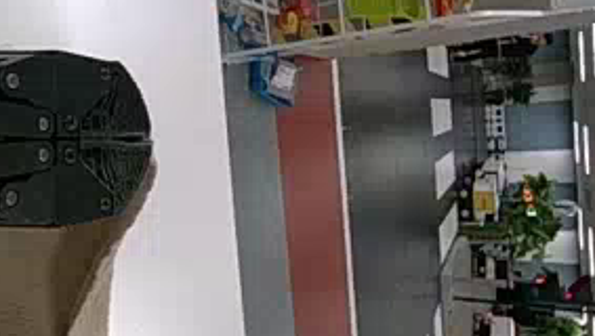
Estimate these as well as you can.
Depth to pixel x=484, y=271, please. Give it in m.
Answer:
8.81
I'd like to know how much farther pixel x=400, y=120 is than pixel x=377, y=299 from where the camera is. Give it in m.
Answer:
0.92
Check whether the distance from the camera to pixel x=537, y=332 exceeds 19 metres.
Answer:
No.
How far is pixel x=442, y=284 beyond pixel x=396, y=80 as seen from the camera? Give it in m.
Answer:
1.81
